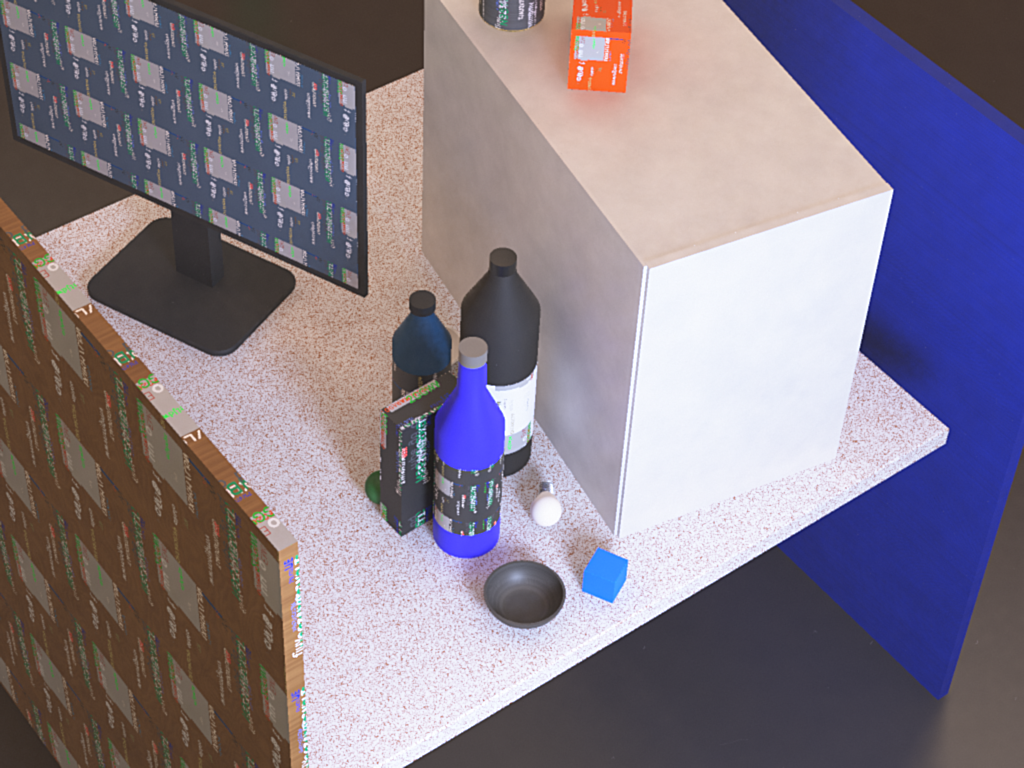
1. Find the distance between the bottle at (509, 346) and the camera. I need it in meters. Round it. Number only.
2.5
2. The box at (600, 45) closer than 3 m to the lens? Return a boolean.
true
3. How far does pixel (244, 59) lie from the point of view of this shot? I need it in meters. Round it. Number only.
2.5
4. What's the depth to pixel (291, 39)? I need it in meters. Round it. Number only.
4.2
5. Distance of pixel (174, 664) from camera < 1 m? Return a boolean.
false
6. Checking: how far is pixel (557, 427) from my camera right now? I need it in meters. Round it. Number only.
2.6
7. Is pixel (724, 102) nearer than 2 m to the camera or not? Return a boolean.
false
